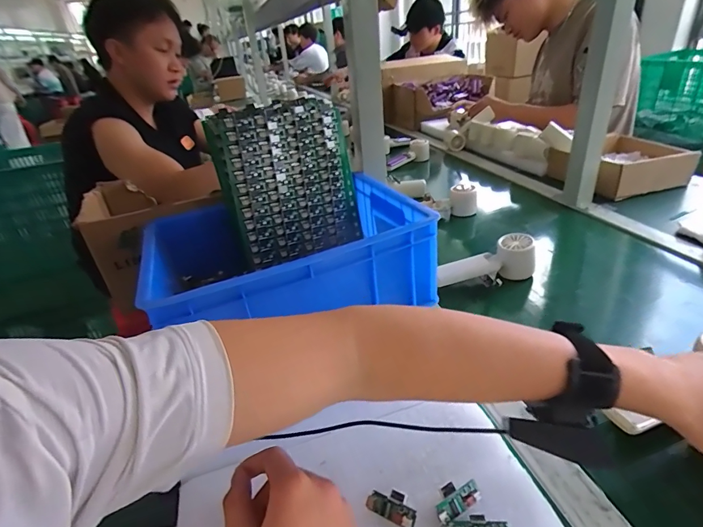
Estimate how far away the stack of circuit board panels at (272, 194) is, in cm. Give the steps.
Endpoints: (252, 105), (292, 261)
Actual span ≈ 22.2 cm
Apparent span = √((292 - 252)² + (261 - 105)²) = 161 px
Focal length ≈ 400 px
Depth = focal length × actual span / apparent span = 400 × 22.2 / 161 = 55.2 cm
